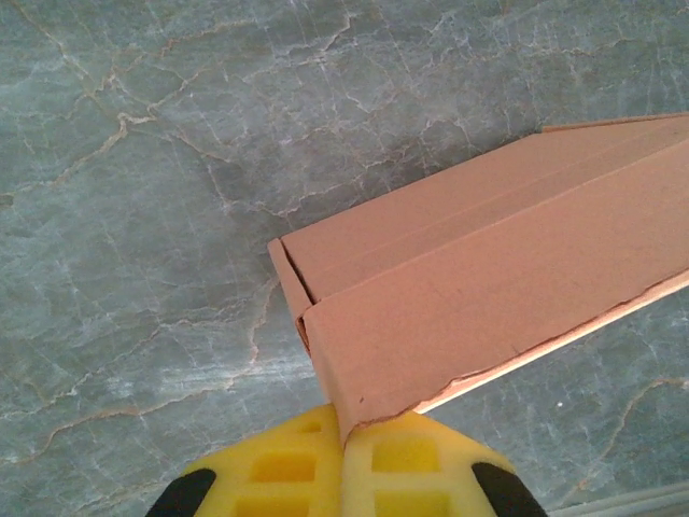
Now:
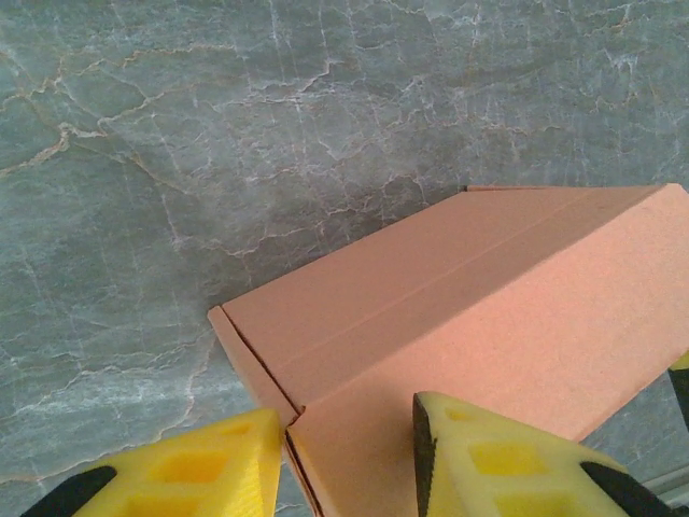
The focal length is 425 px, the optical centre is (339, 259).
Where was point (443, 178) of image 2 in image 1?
[488, 116]
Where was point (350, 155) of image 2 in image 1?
[381, 106]
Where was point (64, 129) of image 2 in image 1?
[122, 118]
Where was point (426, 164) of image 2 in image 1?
[467, 104]
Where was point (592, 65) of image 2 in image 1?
out of view
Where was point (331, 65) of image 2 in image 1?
[351, 18]
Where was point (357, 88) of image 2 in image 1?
[382, 37]
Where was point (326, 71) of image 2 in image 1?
[347, 26]
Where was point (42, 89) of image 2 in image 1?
[102, 87]
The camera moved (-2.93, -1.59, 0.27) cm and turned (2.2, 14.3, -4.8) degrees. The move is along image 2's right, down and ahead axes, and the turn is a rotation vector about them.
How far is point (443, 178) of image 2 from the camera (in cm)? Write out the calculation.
In image 1: (488, 116)
Lens distortion: small
Corrected for the turn = (488, 116) rotated by (-2.2, -14.3, 4.8) degrees = (385, 149)
Disparity in x = 385 − 443 = -58 px
Pixels from centre = 385 − 339 = 46 px
Depth = (focal length × move right − pixels from centre × move ahead) / disparity = (425 × (-2.93) − 46 × 0.27) / (-58) = (-1245.25 − 12.42) / (-58) = -1257.67 / (-58) = 21.7 cm
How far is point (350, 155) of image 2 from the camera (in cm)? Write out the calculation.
In image 1: (381, 106)
Lens distortion: small
Corrected for the turn = (381, 106) rotated by (-2.2, -14.3, 4.8) degrees = (287, 123)
Disparity in x = 287 − 350 = -63 px
Pixels from centre = 287 − 339 = -52 px
Depth = (focal length × move right − pixels from centre × move ahead) / disparity = (425 × (-2.93) − (-52) × 0.27) / (-63) = (-1245.25 − (-14.04)) / (-63) = -1231.21 / (-63) = 19.5 cm
